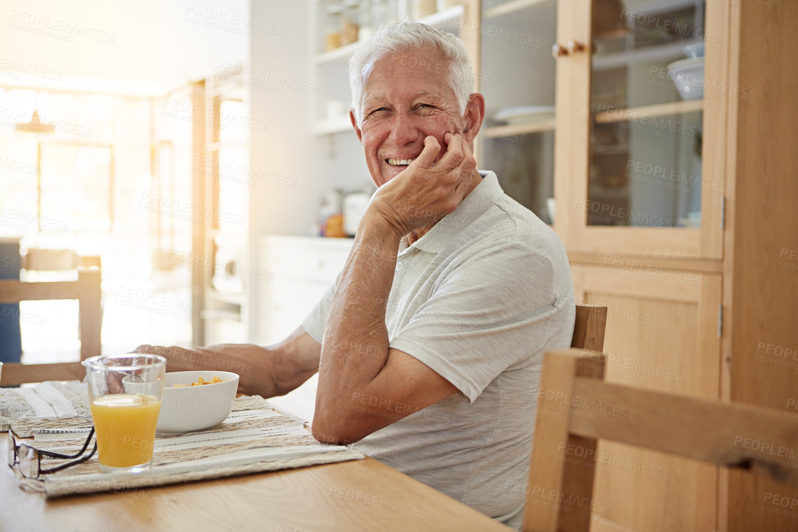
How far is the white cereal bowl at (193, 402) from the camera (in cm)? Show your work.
Edge pixels: (161, 402), (234, 402)
Physical size ~ 8.8 cm
Apparent size = 234 - 161 = 73 px
Focal length ~ 680 px
Distance from the camera = focal length * physical size / apparent size = 680 * 8.8 / 73 = 82.0 cm
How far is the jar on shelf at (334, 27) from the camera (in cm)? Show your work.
Edge pixels: (333, 3), (333, 49)
Physical size ~ 24.2 cm
Apparent size = 49 - 3 = 46 px
Distance from the camera = focal length * physical size / apparent size = 680 * 24.2 / 46 = 357.7 cm
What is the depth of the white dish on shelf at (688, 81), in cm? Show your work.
Edge pixels: (687, 58), (687, 100)
Physical size ~ 10.7 cm
Apparent size = 100 - 58 = 42 px
Distance from the camera = focal length * physical size / apparent size = 680 * 10.7 / 42 = 173.2 cm
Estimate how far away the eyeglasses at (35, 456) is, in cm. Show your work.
Edge pixels: (8, 455), (97, 449)
Physical size ~ 9.4 cm
Apparent size = sqrt((97 - 8)**2 + (455 - 449)**2) = 89 px
Distance from the camera = focal length * physical size / apparent size = 680 * 9.4 / 89 = 71.8 cm
